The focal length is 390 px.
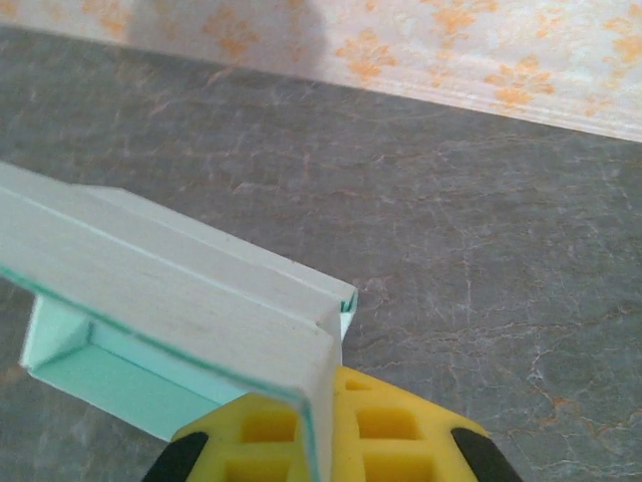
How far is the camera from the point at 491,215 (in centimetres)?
32.5

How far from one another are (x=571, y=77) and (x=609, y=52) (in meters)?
0.031

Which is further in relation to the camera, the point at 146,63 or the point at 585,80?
the point at 146,63

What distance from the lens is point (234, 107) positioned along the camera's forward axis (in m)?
0.393

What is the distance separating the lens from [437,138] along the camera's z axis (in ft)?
1.216

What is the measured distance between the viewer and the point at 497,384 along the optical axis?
25.7 centimetres

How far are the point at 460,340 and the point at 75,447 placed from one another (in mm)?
257

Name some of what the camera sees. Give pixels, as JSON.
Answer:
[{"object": "paper box", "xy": [181, 286]}]

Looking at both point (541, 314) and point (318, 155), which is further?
point (318, 155)

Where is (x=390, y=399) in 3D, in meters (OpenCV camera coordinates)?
(0.012, 0.030, 0.074)

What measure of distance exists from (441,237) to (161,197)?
238 millimetres

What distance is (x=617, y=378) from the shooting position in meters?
0.258

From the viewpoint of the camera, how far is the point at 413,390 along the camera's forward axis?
25.5 cm

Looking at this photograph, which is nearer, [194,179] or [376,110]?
[194,179]

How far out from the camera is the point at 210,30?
400 mm

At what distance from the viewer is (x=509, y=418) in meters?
0.246

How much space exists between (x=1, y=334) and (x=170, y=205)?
0.148m

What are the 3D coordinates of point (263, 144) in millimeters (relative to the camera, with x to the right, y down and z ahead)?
(-58, -88, 367)
